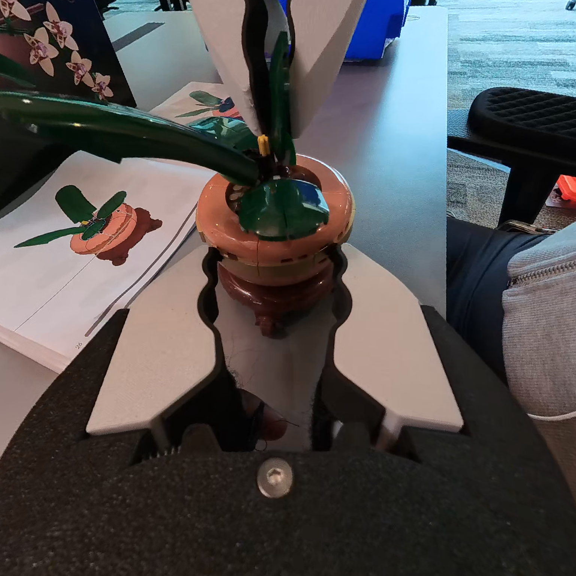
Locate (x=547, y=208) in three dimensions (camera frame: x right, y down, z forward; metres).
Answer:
(1.024, -0.322, 1.222)

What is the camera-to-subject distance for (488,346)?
246 mm

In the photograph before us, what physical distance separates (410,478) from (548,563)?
0.020 m

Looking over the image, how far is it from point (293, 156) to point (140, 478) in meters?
0.127

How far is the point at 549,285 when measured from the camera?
8.39 inches

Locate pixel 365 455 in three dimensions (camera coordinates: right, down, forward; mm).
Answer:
(13, 29, 55)

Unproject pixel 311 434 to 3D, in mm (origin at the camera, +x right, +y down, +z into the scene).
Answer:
(11, 71, 154)

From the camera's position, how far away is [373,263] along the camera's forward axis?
11.2cm

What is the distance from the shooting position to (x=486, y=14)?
99.47 inches

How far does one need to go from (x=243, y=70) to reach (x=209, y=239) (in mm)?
69

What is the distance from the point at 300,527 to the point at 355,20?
0.458ft

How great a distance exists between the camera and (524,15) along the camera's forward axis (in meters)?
2.466

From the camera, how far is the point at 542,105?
0.393 metres

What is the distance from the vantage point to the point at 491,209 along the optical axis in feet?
4.020

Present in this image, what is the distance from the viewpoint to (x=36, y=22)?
246mm

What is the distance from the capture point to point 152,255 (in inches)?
8.82

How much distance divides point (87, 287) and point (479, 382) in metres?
0.232

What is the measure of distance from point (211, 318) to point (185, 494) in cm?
6.0
